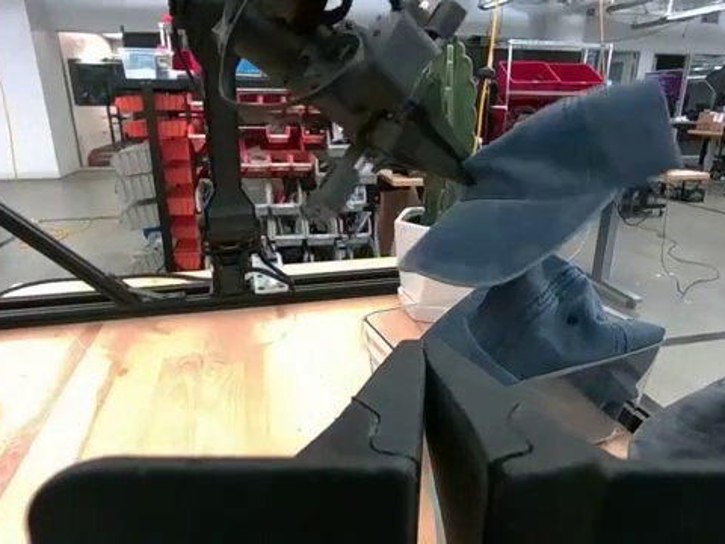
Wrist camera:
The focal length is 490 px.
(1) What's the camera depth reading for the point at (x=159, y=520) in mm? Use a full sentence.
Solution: The estimated depth of the point at (x=159, y=520) from the camera is 36 millimetres.
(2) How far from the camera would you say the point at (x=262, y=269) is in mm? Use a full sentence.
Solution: The estimated depth of the point at (x=262, y=269) from the camera is 763 millimetres.
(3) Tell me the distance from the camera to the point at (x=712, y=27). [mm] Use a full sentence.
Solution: From where the picture was taken, the point at (x=712, y=27) is about 4699 millimetres away.
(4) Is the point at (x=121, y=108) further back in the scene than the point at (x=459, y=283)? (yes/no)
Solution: yes
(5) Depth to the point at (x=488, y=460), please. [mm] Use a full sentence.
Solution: The image puts the point at (x=488, y=460) at a depth of 59 millimetres.
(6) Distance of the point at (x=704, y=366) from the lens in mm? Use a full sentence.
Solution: The camera sees the point at (x=704, y=366) at a depth of 2280 millimetres.
